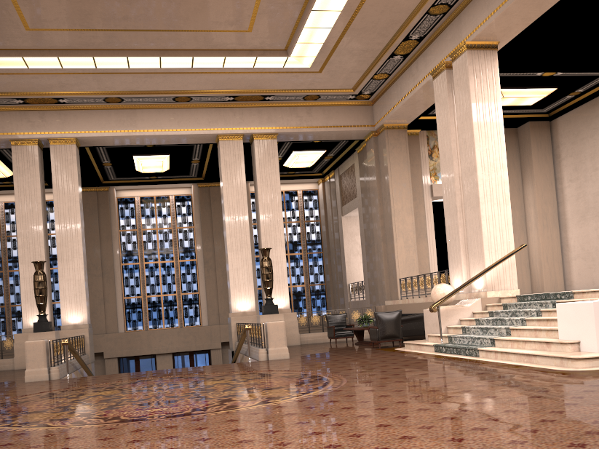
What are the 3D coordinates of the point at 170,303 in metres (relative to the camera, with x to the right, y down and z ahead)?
(-5.16, 3.17, 25.41)

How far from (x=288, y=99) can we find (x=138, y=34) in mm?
5621

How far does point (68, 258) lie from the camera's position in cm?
1788

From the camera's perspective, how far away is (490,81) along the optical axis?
14001 mm

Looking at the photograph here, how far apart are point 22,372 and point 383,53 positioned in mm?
11950

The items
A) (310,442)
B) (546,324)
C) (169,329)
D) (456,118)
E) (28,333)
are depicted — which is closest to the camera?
(310,442)

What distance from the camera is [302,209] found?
27055mm

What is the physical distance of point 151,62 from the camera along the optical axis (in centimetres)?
1607

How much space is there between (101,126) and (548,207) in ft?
44.9

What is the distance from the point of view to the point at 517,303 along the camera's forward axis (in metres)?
12.0

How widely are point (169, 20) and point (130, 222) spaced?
12717mm

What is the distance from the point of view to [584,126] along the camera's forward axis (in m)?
19.2

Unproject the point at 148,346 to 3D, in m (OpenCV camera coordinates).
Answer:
(-5.75, 4.65, 24.04)

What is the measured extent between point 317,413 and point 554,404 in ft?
6.93

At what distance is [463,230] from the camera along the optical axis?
1453cm

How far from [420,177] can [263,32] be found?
294 inches

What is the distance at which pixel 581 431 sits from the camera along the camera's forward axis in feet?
14.3

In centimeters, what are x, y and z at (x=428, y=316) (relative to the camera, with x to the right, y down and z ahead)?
(274, 196, 1354)

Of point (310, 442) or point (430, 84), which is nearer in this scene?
point (310, 442)

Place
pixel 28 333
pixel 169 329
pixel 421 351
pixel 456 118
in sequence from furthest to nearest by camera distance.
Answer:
pixel 169 329, pixel 28 333, pixel 456 118, pixel 421 351

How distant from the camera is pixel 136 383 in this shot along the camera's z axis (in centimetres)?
1049

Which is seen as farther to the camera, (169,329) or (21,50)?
(169,329)

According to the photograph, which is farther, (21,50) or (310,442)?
(21,50)
